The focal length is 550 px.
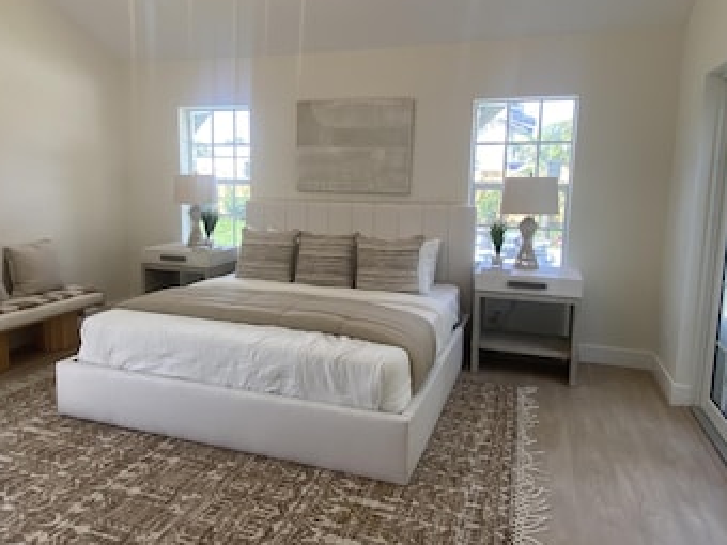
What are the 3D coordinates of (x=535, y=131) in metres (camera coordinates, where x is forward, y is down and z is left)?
(4.30, -1.10, -1.31)

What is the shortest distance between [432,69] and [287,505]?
3.39 metres

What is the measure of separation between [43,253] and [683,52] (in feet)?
16.3

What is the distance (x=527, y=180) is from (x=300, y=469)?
2479 millimetres

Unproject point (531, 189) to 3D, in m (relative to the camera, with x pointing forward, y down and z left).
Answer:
(3.90, -0.59, -1.15)

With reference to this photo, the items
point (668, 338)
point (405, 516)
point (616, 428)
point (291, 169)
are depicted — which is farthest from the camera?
point (291, 169)

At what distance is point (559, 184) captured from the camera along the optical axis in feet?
13.5

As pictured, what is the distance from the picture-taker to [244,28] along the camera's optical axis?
14.8 feet

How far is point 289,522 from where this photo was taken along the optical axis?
2.29 meters

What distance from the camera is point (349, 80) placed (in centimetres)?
455

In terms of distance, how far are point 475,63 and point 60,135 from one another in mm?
3553

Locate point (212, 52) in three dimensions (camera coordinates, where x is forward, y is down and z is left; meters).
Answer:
(4.83, -2.00, 1.38)

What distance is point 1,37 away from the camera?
13.1ft

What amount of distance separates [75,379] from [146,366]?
0.46 meters

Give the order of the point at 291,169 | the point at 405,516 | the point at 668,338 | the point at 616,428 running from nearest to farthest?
the point at 405,516, the point at 616,428, the point at 668,338, the point at 291,169

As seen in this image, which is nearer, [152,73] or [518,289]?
[518,289]

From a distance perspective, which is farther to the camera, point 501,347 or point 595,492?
point 501,347

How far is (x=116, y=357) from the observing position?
2.98m

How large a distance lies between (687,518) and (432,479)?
1.07 m

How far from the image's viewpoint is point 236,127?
5096 mm

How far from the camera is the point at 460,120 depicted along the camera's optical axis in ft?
14.3

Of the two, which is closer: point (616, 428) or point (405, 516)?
point (405, 516)

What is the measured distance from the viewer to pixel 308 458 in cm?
269
